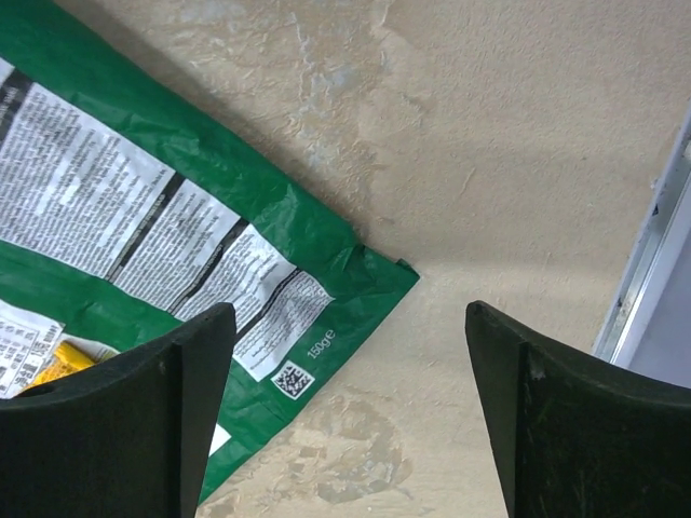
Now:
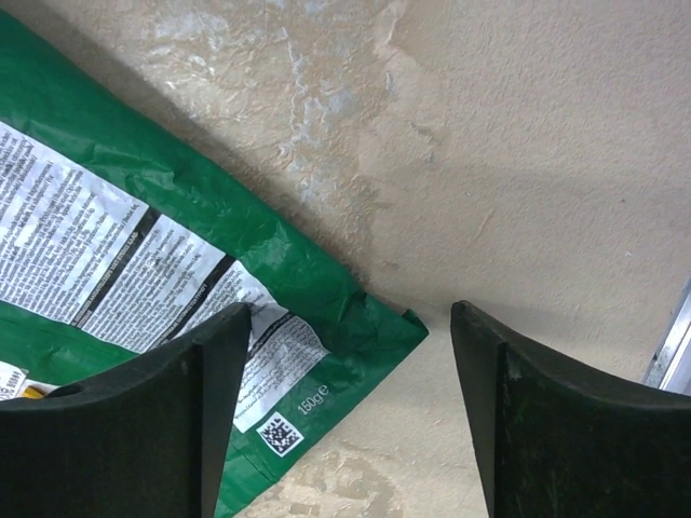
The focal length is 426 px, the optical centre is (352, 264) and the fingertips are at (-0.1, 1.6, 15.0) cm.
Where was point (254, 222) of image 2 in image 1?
[267, 185]
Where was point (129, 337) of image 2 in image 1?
[153, 293]
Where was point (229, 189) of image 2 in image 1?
[246, 155]
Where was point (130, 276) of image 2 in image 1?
[155, 236]
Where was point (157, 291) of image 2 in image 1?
[179, 251]
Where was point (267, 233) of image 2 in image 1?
[278, 195]
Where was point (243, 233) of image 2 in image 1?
[257, 196]
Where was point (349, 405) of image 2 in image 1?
[353, 345]
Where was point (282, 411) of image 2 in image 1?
[293, 359]
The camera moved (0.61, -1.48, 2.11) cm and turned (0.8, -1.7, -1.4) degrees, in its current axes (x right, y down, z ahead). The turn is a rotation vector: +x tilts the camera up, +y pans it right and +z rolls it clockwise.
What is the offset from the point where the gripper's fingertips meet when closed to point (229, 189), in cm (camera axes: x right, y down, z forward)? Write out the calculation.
In image 1: (246, 155)
Lens distortion: small
Without the rotation = (246, 155) rotated by (-0.8, 1.7, 1.4) degrees = (262, 160)
Parallax in x = 262 - 229 = 33 px
Pixels from centre = 262 - 352 = -90 px
Depth = (focal length * move right - pixels from centre * move ahead) / parallax = (426 * 0.61 - (-90) * 2.11) / 33 = (259.86 - (-189.9)) / 33 = 449.76 / 33 = 13.6 cm
Right of the camera = (x - centre x) * depth / focal length = (229 - 352) * 13.6 / 426 = -3.9 cm
Down from the camera = (y - centre y) * depth / focal length = (189 - 264) * 13.6 / 426 = -2.4 cm
Offset = (right, down, depth) - fingertips = (-3.9, -2.4, 13.6) - (-0.1, 1.6, 15.0) = (-3.8, -4.0, -1.4) cm
Between the fingers? no
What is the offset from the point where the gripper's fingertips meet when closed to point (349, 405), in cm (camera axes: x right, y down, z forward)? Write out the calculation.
In image 1: (353, 345)
Lens distortion: small
Without the rotation = (353, 345) rotated by (-0.8, 1.7, 1.4) degrees = (364, 351)
Parallax in y = 351 - 405 = -54 px
Pixels from centre = 351 - 264 = 87 px
Depth = (focal length * move down - pixels from centre * move ahead) / parallax = (426 * (-1.48) - 87 * 2.11) / (-54) = (-630.48 - 183.57) / (-54) = -814.05 / (-54) = 15.1 cm
Right of the camera = (x - centre x) * depth / focal length = (349 - 352) * 15.1 / 426 = -0.1 cm
Down from the camera = (y - centre y) * depth / focal length = (405 - 264) * 15.1 / 426 = 5.0 cm
Offset = (right, down, depth) - fingertips = (-0.1, 5.0, 15.1) - (-0.1, 1.6, 15.0) = (0.0, 3.4, 0.1) cm
Between the fingers? no
